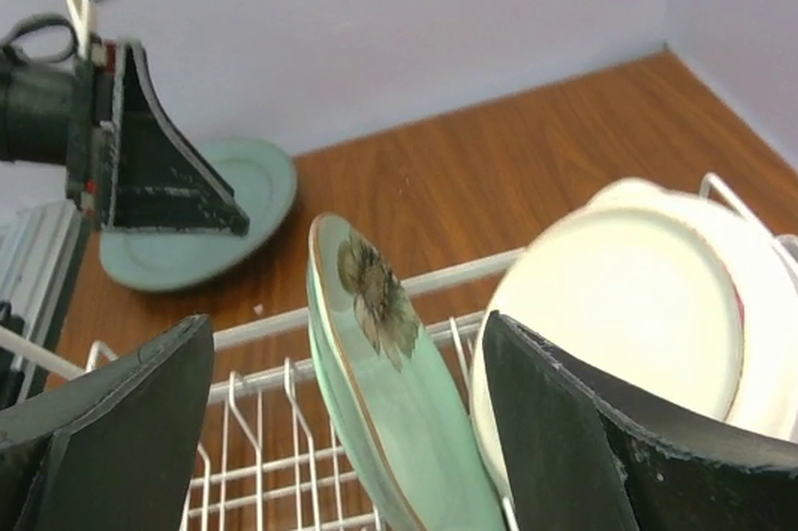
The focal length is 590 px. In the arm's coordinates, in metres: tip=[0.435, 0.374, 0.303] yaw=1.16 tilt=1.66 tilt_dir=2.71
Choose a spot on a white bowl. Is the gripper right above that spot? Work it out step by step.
White bowl: pixel (640, 322)
Where the gripper would land: (398, 455)
Gap right in the image ≈ 0.108 m
Gap up in the image ≈ 0.078 m
Image right, in the arm's axes = (cos(yaw), sin(yaw)) = (cos(1.16), sin(1.16)) = (0.399, 0.917)
Image up, in the arm's axes = (-sin(yaw), cos(yaw)) = (-0.917, 0.399)
Move = gap right × image right + gap up × image up = 0.108 × (0.399, 0.917) + 0.078 × (-0.917, 0.399) = (-0.028, 0.130) m
Target = tip + move = (0.435, 0.374) + (-0.028, 0.130) = (0.407, 0.504) m
Distance to move = √((-0.028)² + 0.130²) = 0.133 m
Lined up (within 0.02 m)? 0.133 ≥ 0.02, so no
